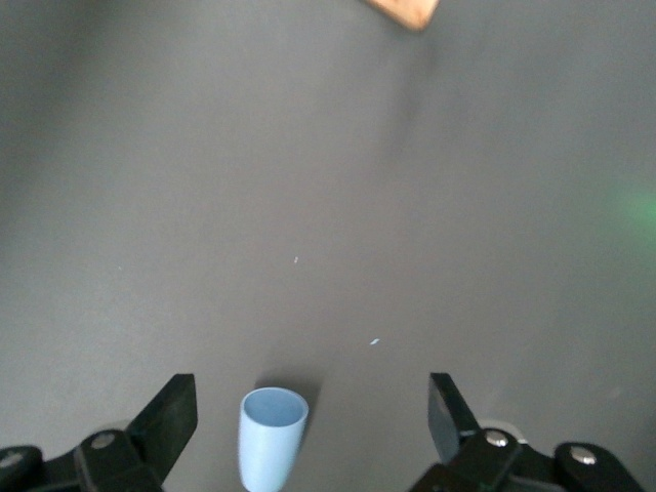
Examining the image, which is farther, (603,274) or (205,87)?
(603,274)

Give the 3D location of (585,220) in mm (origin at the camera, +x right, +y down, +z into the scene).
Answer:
(354, -37, 547)

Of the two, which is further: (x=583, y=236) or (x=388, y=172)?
(x=583, y=236)

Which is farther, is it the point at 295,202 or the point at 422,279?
the point at 422,279

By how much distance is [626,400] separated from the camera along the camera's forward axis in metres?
0.60

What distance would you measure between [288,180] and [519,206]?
30.8 cm

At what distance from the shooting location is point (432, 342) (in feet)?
1.75

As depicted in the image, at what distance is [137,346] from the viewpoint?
47.5 cm

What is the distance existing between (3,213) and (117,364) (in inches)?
8.28

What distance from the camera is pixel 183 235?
46.7 cm

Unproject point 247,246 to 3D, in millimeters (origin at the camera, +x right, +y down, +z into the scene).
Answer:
(-101, -1, 480)

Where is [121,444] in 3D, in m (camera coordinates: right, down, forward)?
(-0.055, 0.052, 0.103)

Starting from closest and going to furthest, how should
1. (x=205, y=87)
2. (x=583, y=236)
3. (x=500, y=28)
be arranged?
1. (x=205, y=87)
2. (x=500, y=28)
3. (x=583, y=236)

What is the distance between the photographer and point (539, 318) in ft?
1.82

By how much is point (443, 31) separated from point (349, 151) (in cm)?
18.7

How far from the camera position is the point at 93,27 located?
0.42 meters

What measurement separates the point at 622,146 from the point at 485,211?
219mm

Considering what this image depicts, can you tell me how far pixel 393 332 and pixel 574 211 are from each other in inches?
11.86

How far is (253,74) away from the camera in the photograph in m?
0.46

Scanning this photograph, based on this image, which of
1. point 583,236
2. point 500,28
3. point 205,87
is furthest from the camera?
point 583,236

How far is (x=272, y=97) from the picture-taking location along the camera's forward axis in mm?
462

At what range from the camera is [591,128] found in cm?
53.0

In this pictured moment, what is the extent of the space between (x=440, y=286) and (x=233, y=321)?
0.27m
